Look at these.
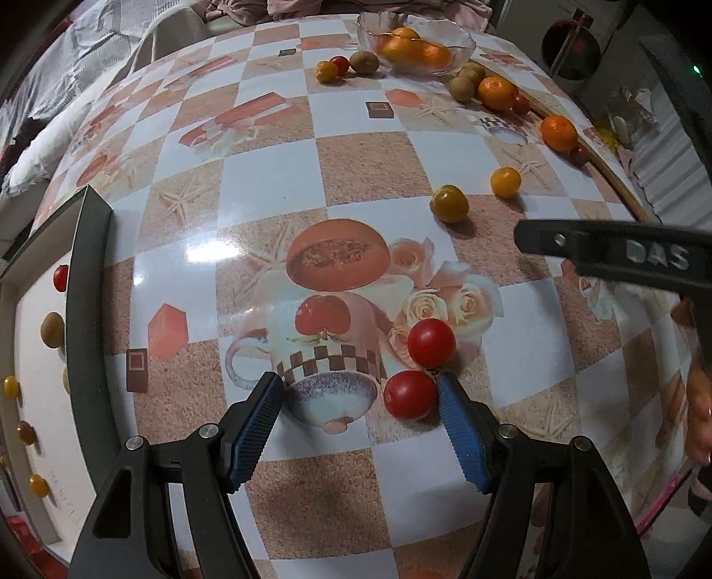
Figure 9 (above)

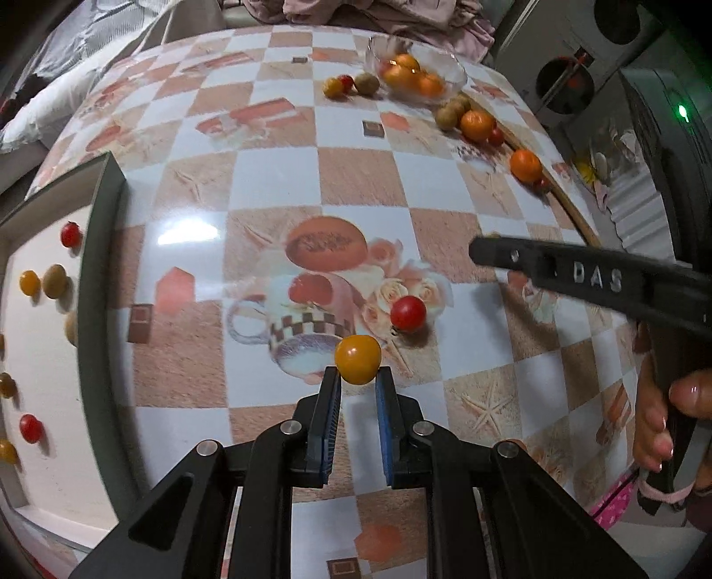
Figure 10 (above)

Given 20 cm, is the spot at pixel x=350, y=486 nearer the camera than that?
yes
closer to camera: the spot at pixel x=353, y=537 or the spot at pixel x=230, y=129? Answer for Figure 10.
spot at pixel x=353, y=537
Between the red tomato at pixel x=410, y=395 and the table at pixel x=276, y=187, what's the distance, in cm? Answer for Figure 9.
14
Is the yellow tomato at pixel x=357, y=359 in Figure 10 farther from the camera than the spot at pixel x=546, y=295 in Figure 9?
no
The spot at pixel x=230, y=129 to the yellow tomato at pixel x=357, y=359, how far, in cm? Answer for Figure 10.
22
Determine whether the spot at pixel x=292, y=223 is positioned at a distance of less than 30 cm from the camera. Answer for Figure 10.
yes
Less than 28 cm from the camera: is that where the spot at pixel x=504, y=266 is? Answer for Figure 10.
yes
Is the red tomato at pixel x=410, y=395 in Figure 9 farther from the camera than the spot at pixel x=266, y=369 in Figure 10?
no
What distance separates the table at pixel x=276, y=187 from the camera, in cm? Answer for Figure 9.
15
